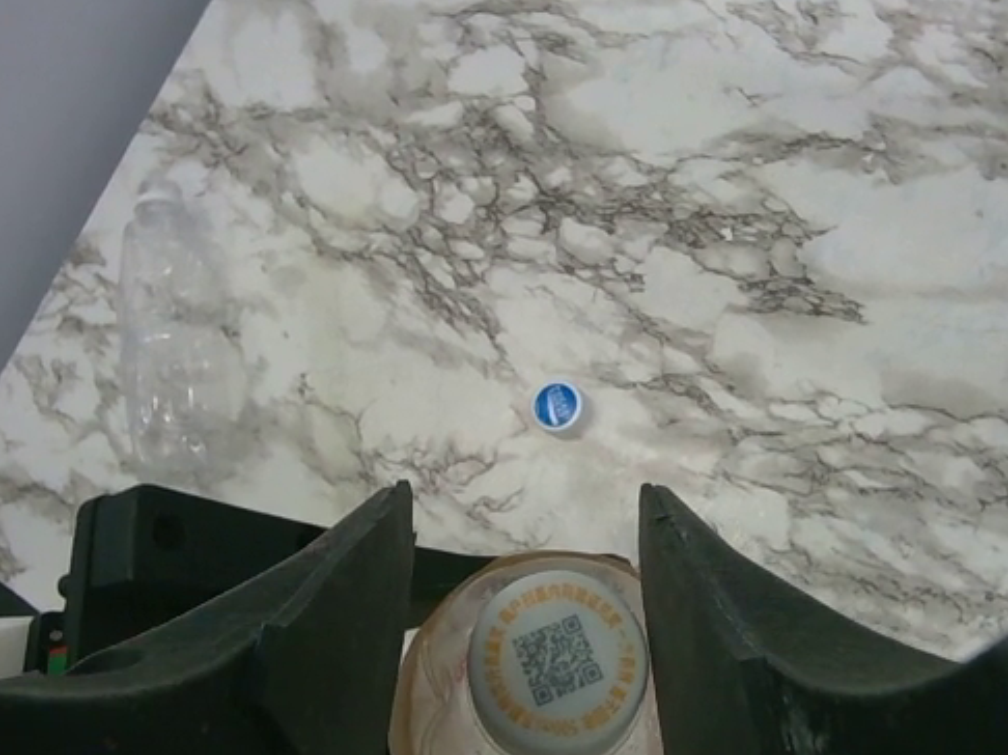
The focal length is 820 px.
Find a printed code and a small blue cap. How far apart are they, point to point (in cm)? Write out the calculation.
Printed code: pixel (554, 654), depth ≈ 13.0 cm
Small blue cap: pixel (558, 405), depth ≈ 45.1 cm
Gap across the image ≈ 3.9 cm
Depth gap = 45.1 - 13.0 = 32.1 cm
Distance = √(gap across the image² + depth gap²) = √(3.9² + 32.1²) = 32.3 cm
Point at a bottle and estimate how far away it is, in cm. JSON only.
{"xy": [527, 716], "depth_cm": 12.7}
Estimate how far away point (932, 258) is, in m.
0.426
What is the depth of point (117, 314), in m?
0.586
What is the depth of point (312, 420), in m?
0.515
